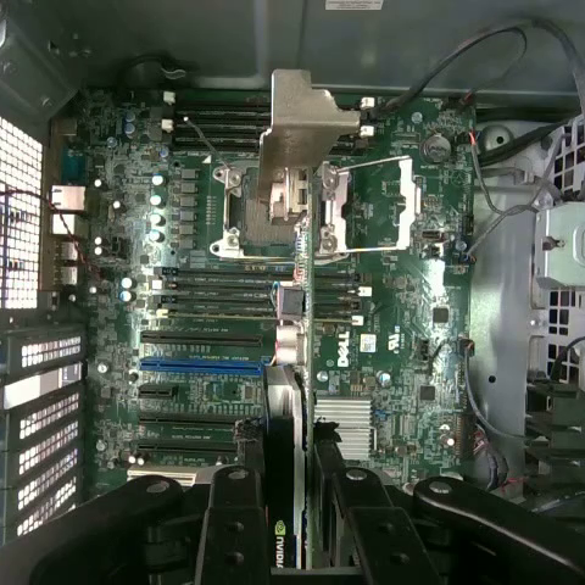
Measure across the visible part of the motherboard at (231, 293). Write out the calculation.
Actual size ≈ 29.3 cm
Opposite edges: (76, 293), (468, 294)
Apparent size = √((468 - 76)² + (294 - 293)²) = 392 px
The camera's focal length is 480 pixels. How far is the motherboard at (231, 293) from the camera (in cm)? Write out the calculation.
Depth = focal length × actual size / apparent size = 480 × 29.3 / 392 = 35.9 cm
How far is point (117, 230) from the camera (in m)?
0.361
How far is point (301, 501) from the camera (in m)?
0.133
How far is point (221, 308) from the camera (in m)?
0.357
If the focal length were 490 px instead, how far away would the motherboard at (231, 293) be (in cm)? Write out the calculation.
Depth = focal length × actual size / apparent size = 490 × 29.3 / 392 = 36.6 cm
